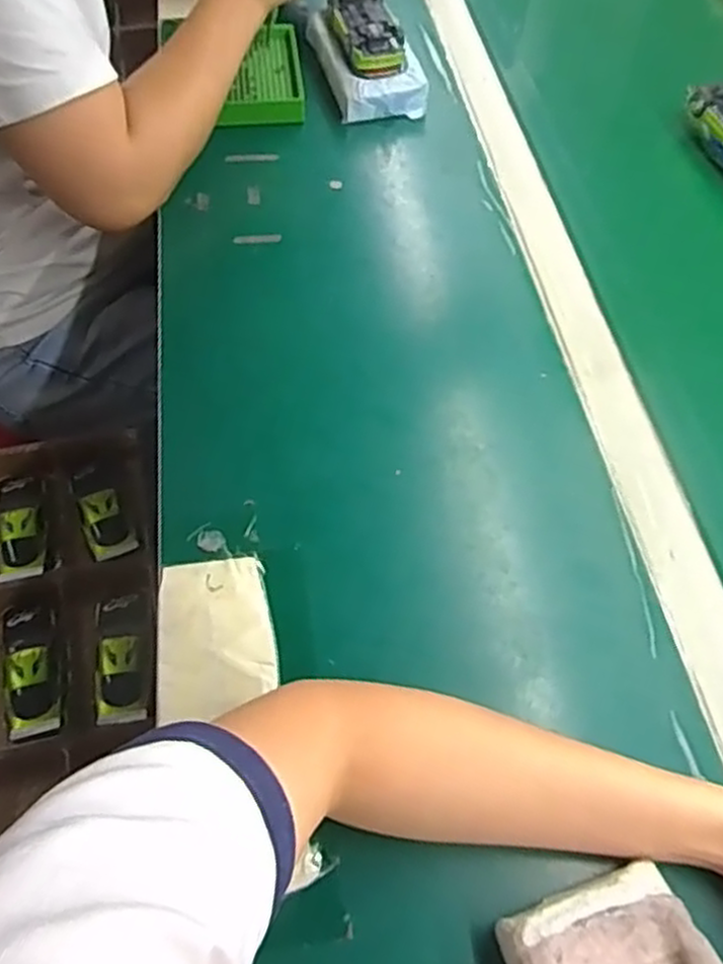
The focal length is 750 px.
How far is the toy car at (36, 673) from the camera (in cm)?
66.2
